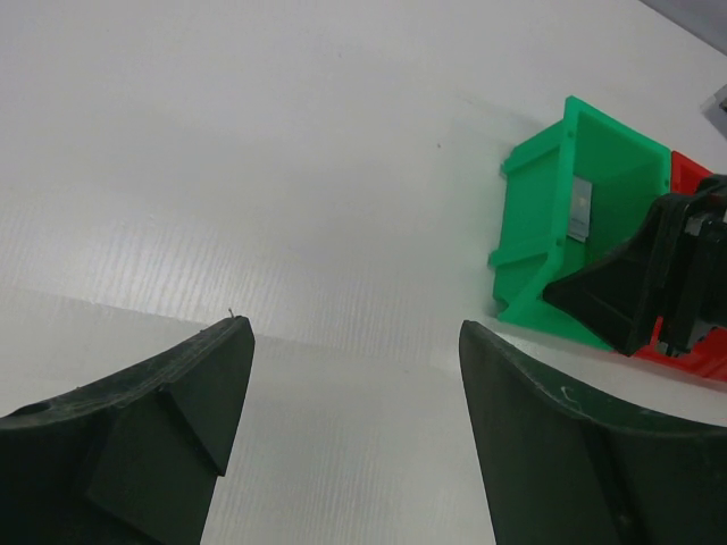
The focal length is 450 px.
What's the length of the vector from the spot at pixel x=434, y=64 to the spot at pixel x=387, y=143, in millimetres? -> They're about 101 millimetres apart.
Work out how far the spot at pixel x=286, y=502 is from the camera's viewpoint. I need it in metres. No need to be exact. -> Estimated at 0.31 metres.
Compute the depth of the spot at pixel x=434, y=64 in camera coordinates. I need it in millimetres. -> About 412 millimetres from the camera.
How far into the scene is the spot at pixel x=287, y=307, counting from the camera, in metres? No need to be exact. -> Somewhere near 0.33 metres.
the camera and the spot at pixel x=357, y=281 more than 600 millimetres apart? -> no
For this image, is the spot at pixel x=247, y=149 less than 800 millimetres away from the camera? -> yes
